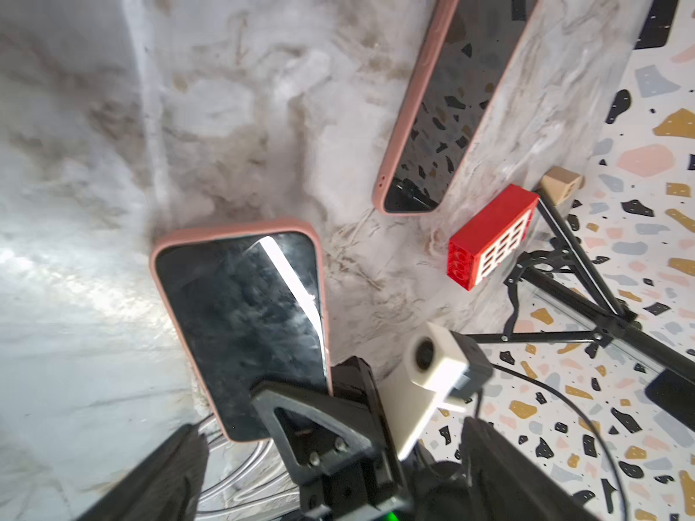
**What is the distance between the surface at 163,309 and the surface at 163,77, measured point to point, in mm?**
99 millimetres

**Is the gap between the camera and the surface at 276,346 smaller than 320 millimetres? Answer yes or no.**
Yes

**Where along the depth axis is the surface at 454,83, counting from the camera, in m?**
0.18 metres

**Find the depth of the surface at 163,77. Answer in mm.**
100 millimetres

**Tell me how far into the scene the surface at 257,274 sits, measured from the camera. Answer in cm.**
13 centimetres

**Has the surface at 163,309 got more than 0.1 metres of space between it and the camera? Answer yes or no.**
Yes

